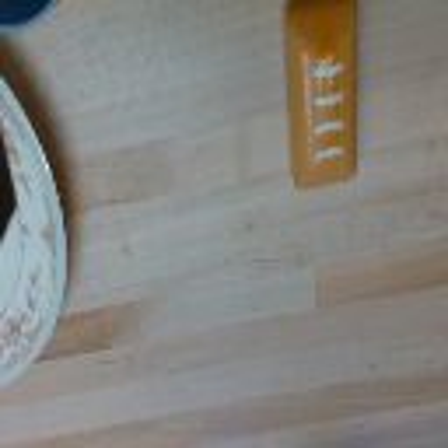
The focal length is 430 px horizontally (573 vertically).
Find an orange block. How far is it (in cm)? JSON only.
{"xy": [323, 92], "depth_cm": 31.9}
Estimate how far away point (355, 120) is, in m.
0.331
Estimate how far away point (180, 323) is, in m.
0.399
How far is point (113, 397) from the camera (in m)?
0.425
